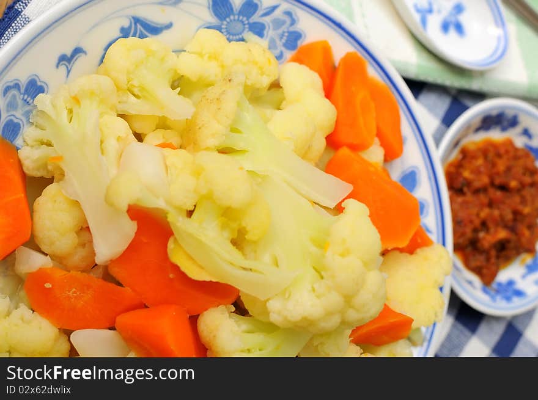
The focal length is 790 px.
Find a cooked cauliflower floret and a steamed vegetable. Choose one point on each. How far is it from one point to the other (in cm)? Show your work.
Cooked cauliflower floret: pixel (246, 336), depth ~ 31.4 cm
Steamed vegetable: pixel (79, 156), depth ~ 29.8 cm
Gap across the image ~ 9.4 cm
Depth gap = 31.4 - 29.8 = 1.6 cm
Total distance = sqrt(gap across the image**2 + depth gap**2) = sqrt(9.4**2 + 1.6**2) = 9.5 cm
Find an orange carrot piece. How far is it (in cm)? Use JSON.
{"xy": [162, 270], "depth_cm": 30.7}
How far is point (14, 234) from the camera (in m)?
0.294
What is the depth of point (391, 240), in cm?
35.4
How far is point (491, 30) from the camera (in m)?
0.464
